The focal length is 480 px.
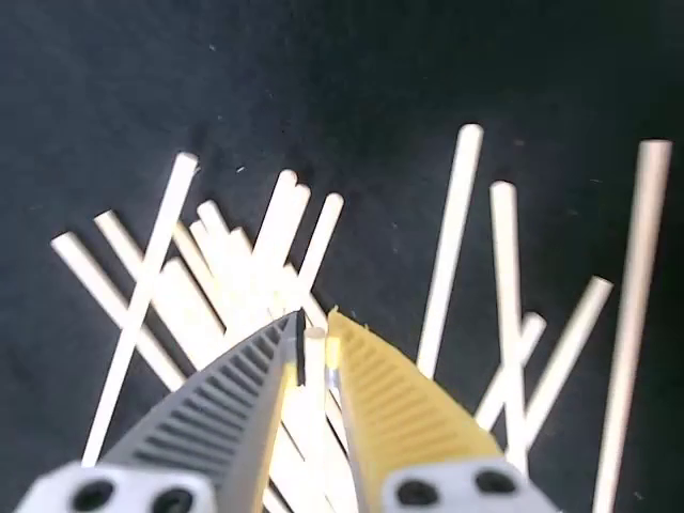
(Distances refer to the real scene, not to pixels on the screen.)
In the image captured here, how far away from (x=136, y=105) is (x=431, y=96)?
3.62 inches

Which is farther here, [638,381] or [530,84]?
[638,381]

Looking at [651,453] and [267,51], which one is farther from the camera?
[651,453]

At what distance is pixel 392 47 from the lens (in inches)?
5.64

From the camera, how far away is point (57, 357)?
19.6 centimetres

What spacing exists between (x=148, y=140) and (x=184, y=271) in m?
0.048

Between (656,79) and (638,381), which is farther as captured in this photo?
(638,381)

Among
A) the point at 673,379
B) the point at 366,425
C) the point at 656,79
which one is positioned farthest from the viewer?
the point at 673,379

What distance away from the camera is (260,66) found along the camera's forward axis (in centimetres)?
14.7

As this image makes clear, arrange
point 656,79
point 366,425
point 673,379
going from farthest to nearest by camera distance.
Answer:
point 673,379 > point 656,79 > point 366,425

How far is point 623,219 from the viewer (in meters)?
0.163

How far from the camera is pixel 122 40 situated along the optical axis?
0.146 m

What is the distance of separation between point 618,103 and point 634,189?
0.097 ft

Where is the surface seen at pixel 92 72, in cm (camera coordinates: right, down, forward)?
(-7.3, -5.5, 15.0)

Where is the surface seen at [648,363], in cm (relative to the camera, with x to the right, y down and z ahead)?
(12.2, 4.3, 18.7)

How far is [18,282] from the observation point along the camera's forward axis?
7.17 inches

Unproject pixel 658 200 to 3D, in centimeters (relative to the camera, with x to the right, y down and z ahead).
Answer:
(10.8, -1.7, 16.0)

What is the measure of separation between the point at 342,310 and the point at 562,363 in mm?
88

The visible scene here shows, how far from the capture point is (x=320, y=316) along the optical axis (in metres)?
0.181

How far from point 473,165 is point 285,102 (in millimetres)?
63

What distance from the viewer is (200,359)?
192 mm

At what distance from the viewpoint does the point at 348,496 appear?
0.216 m
